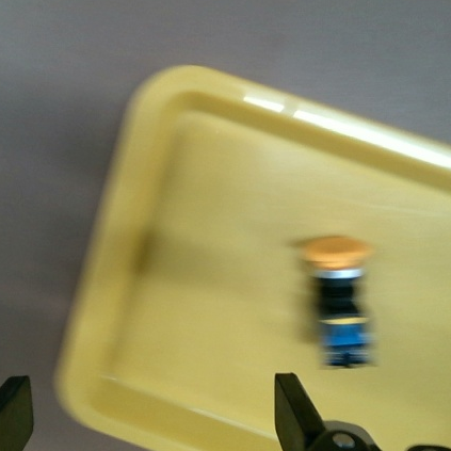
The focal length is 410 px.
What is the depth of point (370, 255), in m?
0.276
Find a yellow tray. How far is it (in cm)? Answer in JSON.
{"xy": [236, 170], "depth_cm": 27.3}
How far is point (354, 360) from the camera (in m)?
0.260
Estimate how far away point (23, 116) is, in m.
0.283
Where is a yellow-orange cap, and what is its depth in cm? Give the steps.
Position in the image: (331, 253)
Endpoints: (304, 253), (371, 253)
Apparent size = 371 − 304 = 67 px
Real size ≈ 4.6 cm
Depth = focal length × real size / apparent size = 410 × 4.6 / 67 = 28.1 cm
